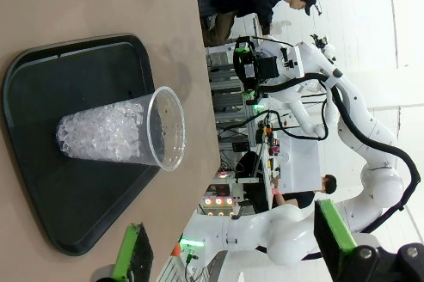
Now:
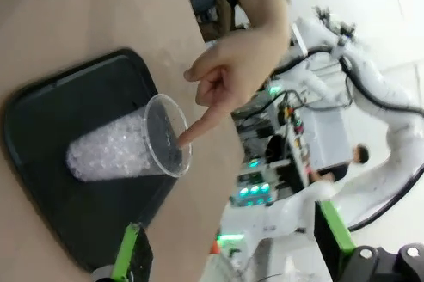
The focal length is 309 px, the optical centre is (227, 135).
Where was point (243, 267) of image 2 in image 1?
[197, 275]
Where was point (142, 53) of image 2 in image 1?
[145, 44]
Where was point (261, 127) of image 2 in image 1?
[238, 141]
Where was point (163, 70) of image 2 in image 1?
[162, 65]
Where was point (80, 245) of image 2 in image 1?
[53, 221]
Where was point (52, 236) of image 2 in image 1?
[29, 206]
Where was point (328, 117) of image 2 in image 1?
[303, 144]
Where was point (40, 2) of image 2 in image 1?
out of view
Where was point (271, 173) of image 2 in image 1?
[238, 188]
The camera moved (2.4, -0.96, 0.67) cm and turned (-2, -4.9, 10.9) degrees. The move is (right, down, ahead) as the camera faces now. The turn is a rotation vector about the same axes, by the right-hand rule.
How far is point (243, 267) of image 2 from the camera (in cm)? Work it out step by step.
Same point in image 1: (197, 275)
Lens distortion: too large to triangulate
Estimated depth ≈ 103.6 cm
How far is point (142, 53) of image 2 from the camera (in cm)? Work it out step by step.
Same point in image 1: (145, 44)
Lens distortion: too large to triangulate
Estimated depth ≈ 59.3 cm
